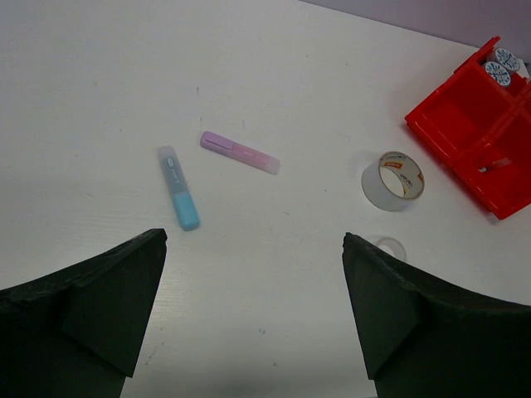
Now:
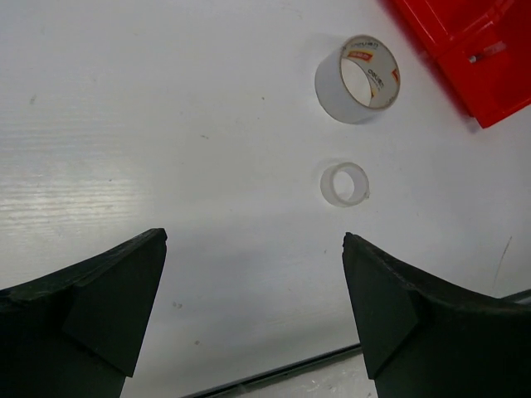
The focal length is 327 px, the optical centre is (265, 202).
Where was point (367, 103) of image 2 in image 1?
[401, 195]
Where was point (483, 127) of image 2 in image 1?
[499, 219]
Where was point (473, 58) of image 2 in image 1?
[483, 169]
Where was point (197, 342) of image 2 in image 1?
[275, 364]
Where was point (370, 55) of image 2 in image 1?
[400, 165]
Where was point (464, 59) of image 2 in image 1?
[475, 169]
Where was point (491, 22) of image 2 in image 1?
[488, 144]
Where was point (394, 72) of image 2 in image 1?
[419, 175]
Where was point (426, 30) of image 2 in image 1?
[441, 149]
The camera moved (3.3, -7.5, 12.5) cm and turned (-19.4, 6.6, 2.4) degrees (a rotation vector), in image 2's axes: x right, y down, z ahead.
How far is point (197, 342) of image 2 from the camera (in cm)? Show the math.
Same point in image 1: (275, 364)
Lens distortion: small
Corrected for the turn = (275, 364) rotated by (19.4, -6.6, -2.4) degrees = (242, 242)
Parallax in y = 242 - 342 = -100 px
Pixels from centre = 242 - 202 = 40 px
Depth = (focal length × move down - pixels from centre × move ahead) / parallax = (327 × (-7.5) - 40 × 12.5) / (-100) = (-2452.5 - 500) / (-100) = -2952.5 / (-100) = 29.5 cm
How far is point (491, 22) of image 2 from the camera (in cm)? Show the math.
Same point in image 1: (488, 144)
Lens distortion: small
Corrected for the turn = (488, 144) rotated by (19.4, -6.6, -2.4) degrees = (456, 17)
Parallax in x = 456 - 491 = -35 px
Pixels from centre = 456 - 265 = 191 px
Depth = (focal length × move right - pixels from centre × move ahead) / parallax = (327 × 3.3 - 191 × 12.5) / (-35) = (1079.1 - 2387.5) / (-35) = -1308.4 / (-35) = 37.4 cm
